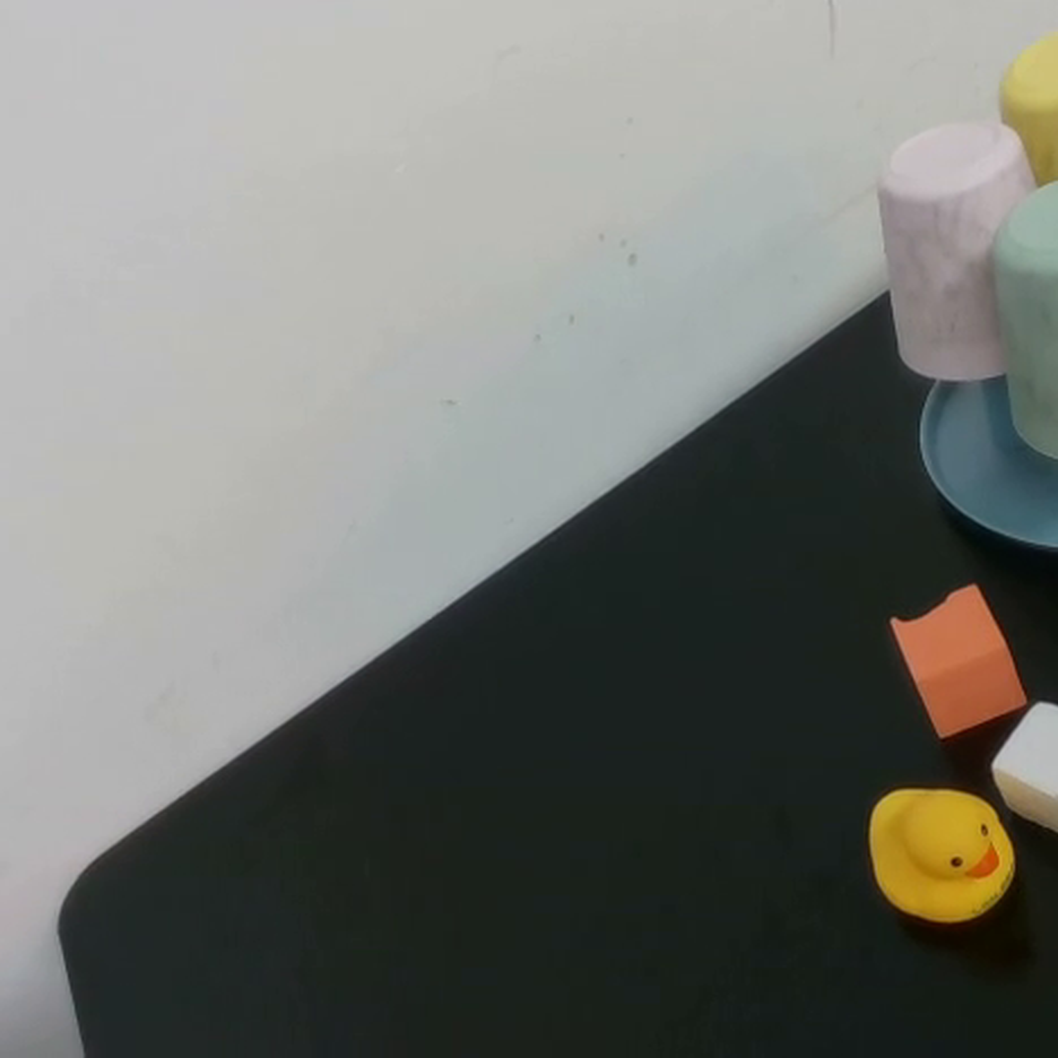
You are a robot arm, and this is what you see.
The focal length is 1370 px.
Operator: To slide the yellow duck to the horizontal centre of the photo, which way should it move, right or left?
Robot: left
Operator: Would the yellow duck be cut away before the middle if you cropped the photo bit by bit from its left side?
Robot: no
